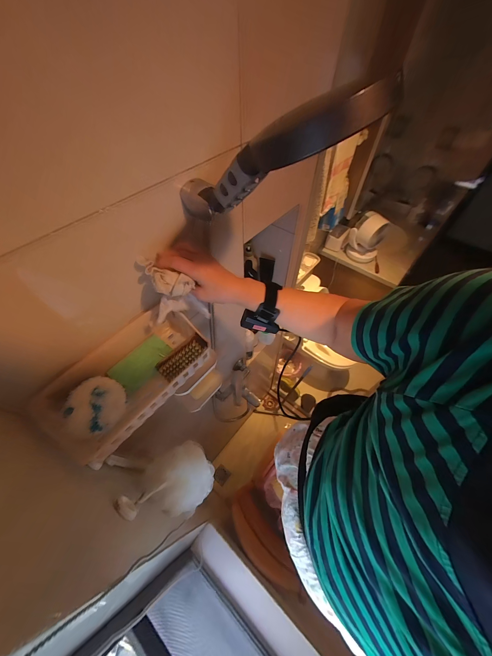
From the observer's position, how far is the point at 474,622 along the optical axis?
139 millimetres

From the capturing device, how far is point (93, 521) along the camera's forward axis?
1.514ft

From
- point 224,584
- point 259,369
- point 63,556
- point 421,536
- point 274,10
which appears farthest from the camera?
point 259,369

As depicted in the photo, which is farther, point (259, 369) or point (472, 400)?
point (259, 369)

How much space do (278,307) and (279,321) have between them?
25 mm

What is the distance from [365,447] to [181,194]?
1.358 ft

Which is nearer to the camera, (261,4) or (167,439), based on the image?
(261,4)

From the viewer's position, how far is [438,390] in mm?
175

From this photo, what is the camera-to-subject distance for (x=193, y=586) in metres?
0.661

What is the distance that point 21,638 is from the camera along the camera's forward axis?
0.308m

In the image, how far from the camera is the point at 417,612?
165 mm

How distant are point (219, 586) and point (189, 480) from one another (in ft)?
1.554

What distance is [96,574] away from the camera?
1.317 feet

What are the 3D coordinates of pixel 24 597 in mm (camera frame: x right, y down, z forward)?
(-319, 386, 342)

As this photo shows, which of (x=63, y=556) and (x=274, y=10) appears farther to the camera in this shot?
(x=63, y=556)

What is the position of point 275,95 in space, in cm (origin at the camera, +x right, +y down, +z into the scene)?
(6.5, -51.3, 52.6)

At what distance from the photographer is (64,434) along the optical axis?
1.162 feet

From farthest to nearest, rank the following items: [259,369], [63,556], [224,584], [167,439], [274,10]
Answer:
[259,369], [167,439], [224,584], [63,556], [274,10]

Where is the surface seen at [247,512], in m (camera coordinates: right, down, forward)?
(0.007, 0.792, 1.026)

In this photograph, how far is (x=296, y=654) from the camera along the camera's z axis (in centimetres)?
65.8

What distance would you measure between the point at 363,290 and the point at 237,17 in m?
1.475

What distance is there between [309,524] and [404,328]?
280 mm

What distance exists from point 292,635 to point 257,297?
0.980 metres
